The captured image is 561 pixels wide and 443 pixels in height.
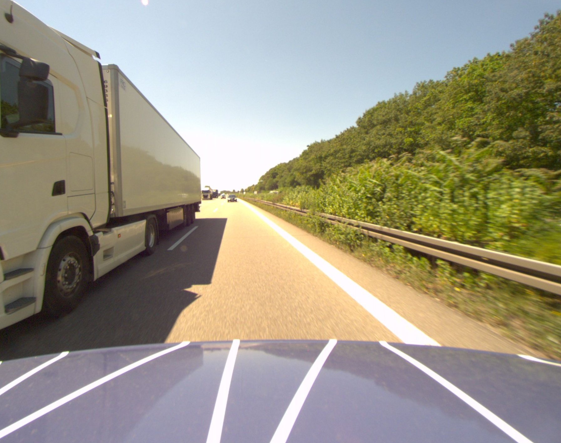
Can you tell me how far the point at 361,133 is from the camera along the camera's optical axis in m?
63.2

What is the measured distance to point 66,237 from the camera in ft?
11.1

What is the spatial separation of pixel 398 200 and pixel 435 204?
90cm

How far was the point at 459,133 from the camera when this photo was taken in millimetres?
35495

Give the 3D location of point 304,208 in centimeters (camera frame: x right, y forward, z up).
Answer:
(98, 1318, 63)

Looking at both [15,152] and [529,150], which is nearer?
[15,152]

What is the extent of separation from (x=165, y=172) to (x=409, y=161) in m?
6.89

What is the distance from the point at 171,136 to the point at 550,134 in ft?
89.3

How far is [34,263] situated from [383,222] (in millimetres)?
6333

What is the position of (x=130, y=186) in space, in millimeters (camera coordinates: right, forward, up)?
(-3183, 5578, 741)

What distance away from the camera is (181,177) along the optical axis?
11288mm

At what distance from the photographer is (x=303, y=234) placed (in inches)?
439

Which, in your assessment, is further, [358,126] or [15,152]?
[358,126]

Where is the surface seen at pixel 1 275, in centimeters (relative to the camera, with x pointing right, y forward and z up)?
(-273, 245, -54)

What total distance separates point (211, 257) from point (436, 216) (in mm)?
5044

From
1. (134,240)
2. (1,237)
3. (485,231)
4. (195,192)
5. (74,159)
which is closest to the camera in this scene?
(1,237)

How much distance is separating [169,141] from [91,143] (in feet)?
17.7

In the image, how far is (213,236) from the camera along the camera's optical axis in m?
10.9

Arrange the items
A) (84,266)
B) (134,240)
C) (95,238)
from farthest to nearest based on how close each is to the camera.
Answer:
(134,240)
(95,238)
(84,266)

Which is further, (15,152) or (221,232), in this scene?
(221,232)

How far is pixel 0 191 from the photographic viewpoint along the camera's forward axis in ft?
7.89

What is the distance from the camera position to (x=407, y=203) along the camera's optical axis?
20.8 feet

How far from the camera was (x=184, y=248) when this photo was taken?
28.3ft
